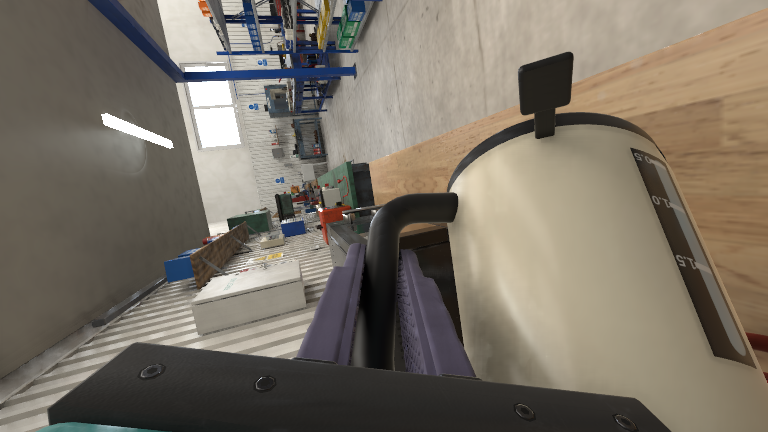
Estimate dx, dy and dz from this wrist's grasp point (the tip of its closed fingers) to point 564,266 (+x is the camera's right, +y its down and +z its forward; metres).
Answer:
(0.088, -0.009, -0.068)

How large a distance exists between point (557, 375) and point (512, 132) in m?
0.15

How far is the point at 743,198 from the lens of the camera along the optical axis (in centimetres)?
24.3

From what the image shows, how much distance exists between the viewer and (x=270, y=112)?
8574mm

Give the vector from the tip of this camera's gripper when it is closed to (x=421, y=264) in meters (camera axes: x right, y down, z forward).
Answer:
(0.080, 0.067, 0.394)

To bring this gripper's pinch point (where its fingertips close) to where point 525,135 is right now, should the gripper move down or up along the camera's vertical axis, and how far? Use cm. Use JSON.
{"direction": "up", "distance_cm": 8.6}

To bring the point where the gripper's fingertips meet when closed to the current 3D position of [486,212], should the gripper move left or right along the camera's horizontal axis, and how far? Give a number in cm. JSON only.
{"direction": "right", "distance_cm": 6.7}

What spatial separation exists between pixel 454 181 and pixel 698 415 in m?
0.17

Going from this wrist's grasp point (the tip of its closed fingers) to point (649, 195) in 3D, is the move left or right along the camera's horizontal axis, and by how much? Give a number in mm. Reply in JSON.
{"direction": "right", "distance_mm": 139}

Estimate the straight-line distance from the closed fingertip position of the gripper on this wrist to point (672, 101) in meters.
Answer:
0.32

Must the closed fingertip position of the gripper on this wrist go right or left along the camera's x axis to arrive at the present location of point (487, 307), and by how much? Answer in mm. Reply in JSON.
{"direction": "right", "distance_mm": 59}

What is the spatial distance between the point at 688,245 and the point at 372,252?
0.520 feet

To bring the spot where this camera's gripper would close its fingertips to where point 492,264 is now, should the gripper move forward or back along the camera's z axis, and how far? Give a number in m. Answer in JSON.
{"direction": "back", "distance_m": 0.041}

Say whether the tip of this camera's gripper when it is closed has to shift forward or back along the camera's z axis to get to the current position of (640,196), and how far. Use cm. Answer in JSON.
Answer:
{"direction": "back", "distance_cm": 5.7}

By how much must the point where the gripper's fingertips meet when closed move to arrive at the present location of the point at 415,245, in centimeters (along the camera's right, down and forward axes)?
(6.7, 2.7, 38.6)

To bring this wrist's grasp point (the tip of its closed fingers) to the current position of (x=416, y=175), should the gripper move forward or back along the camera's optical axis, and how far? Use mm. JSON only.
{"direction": "forward", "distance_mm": 655}

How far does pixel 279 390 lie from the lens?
0.06 metres

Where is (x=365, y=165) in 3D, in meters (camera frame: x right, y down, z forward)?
(-0.132, -0.361, 2.068)

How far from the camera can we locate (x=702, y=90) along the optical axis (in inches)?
10.02

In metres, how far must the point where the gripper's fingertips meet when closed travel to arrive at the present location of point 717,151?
0.31
